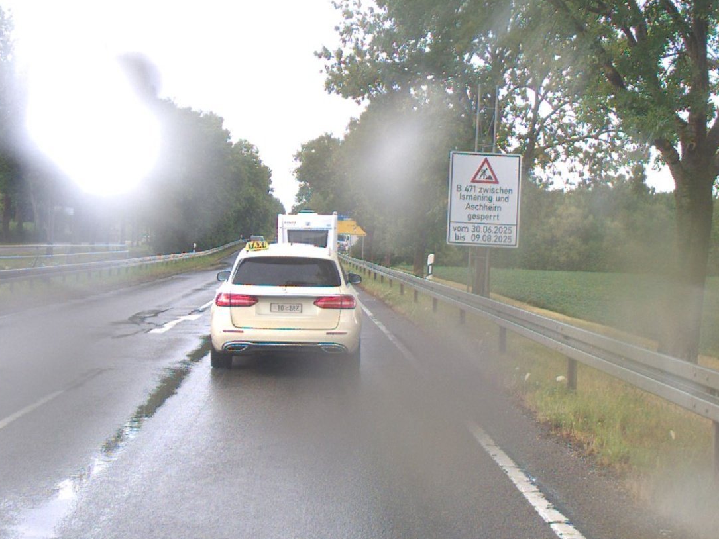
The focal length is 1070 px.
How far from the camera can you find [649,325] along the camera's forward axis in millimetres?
39782

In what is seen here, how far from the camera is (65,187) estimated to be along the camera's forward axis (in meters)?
63.3

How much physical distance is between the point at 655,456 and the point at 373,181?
45.6 meters

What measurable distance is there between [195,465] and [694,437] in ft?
13.3

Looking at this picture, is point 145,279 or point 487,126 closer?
point 487,126

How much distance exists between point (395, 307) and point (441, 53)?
11409 mm

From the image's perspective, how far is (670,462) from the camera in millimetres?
7171

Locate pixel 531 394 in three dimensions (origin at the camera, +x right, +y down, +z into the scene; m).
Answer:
(1.67, 1.15, 10.45)

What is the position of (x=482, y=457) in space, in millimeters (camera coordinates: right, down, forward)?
(889, 1300, 7814)

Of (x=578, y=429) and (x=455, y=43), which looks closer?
(x=578, y=429)

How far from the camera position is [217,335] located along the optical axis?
12173mm

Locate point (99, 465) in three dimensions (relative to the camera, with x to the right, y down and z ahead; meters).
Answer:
(-1.78, 1.27, 7.30)

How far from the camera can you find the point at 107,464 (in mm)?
7237

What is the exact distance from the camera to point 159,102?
76007 millimetres

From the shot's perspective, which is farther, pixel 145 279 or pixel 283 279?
pixel 145 279

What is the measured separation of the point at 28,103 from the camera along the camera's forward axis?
61157 mm

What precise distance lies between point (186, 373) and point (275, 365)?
1.00 metres

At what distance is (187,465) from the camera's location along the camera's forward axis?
24.2 feet

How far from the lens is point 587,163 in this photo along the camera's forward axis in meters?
35.3

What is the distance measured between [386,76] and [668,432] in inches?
1153

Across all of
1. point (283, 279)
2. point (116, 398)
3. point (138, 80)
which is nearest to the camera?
point (116, 398)

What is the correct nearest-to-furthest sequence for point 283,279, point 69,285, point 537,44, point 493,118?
point 283,279
point 537,44
point 69,285
point 493,118

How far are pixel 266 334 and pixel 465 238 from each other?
60.5 ft
